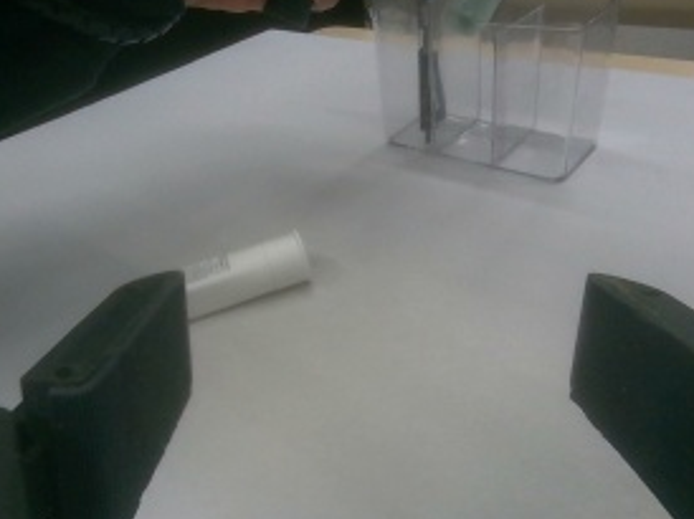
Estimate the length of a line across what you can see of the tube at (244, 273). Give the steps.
Real span: about 2.6 cm
Opposite edges: (237, 250), (254, 301)
Apparent span = sqrt((254 - 237)^2 + (301 - 250)^2) = 54 px
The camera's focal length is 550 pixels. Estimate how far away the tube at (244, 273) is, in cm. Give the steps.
Depth = focal length * real span / apparent span = 550 * 2.6 / 54 = 26.5 cm
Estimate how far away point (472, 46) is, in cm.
30.2
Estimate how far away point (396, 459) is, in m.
0.193
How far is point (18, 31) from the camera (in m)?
0.246
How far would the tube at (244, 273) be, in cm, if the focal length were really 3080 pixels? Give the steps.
Depth = focal length * real span / apparent span = 3080 * 2.6 / 54 = 148.3 cm
